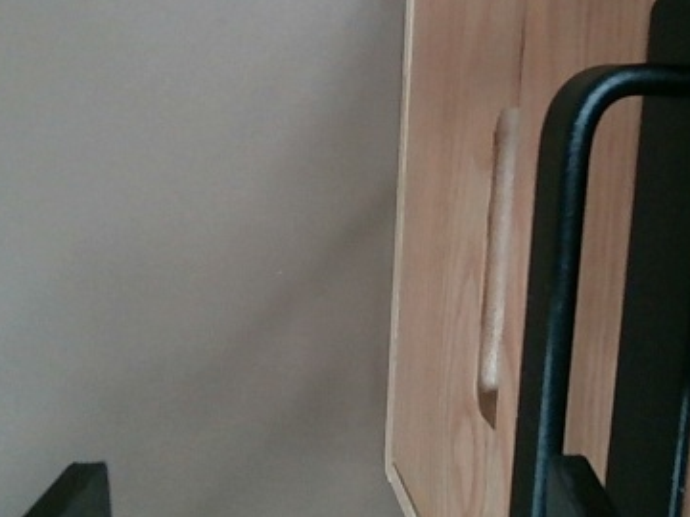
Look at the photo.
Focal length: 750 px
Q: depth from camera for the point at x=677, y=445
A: About 16.4 centimetres.
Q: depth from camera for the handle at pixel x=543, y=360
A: About 16.0 centimetres.
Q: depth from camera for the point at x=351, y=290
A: About 42.7 centimetres.
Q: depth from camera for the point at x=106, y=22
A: About 36.9 centimetres.
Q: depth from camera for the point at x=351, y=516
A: About 46.2 centimetres.
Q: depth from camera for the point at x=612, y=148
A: About 18.4 centimetres.
